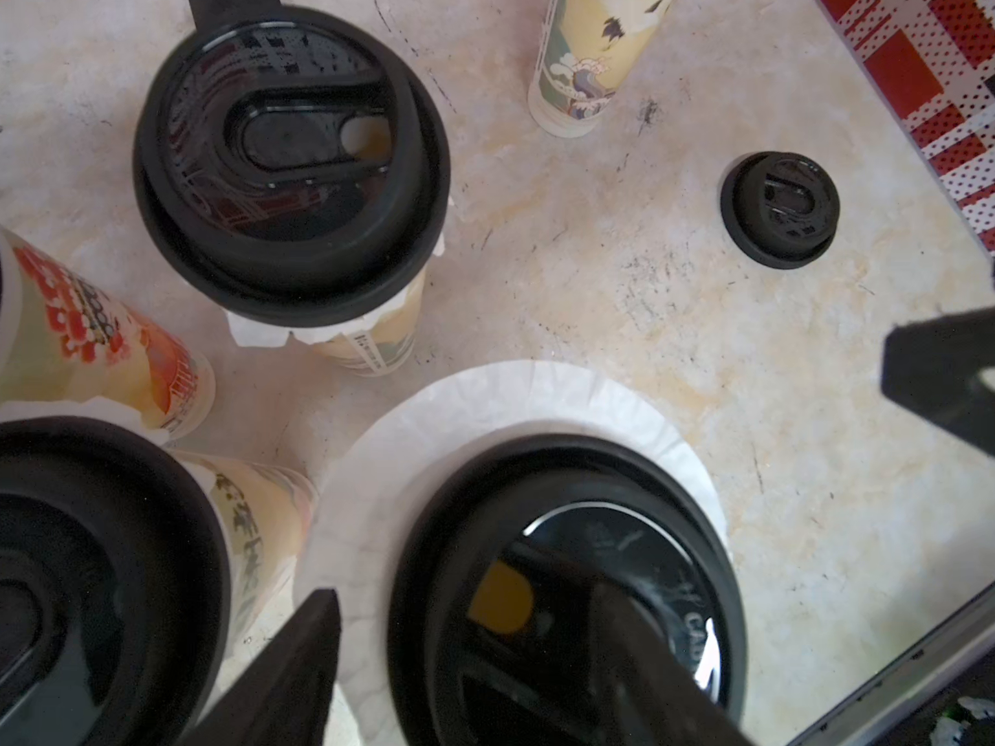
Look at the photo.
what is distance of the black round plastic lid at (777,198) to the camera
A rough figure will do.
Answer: 33 centimeters.
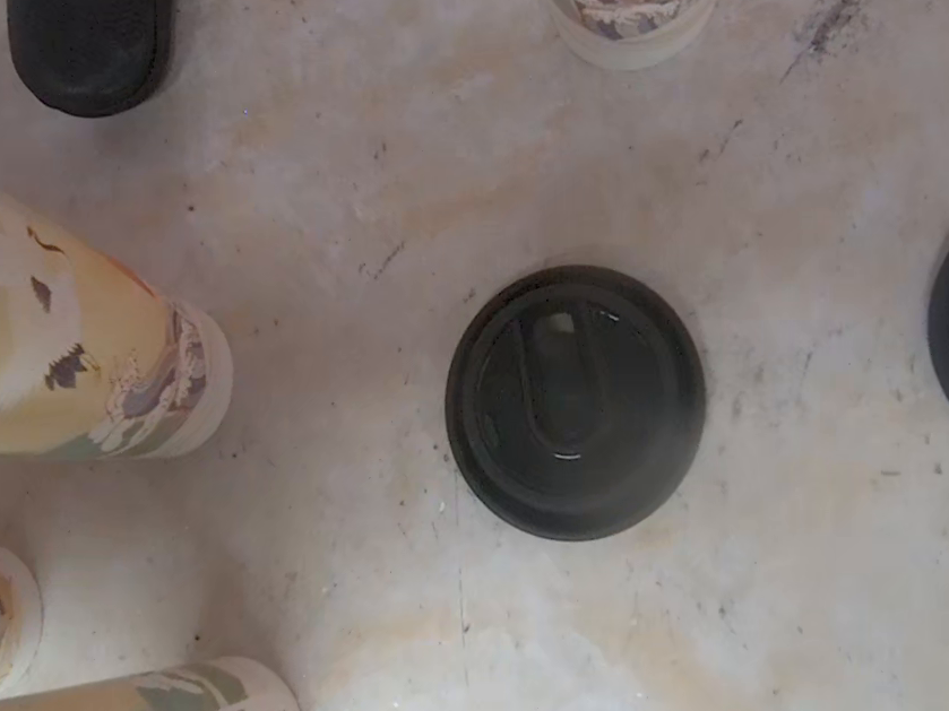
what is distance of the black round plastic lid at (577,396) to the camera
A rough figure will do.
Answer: 26 centimeters.
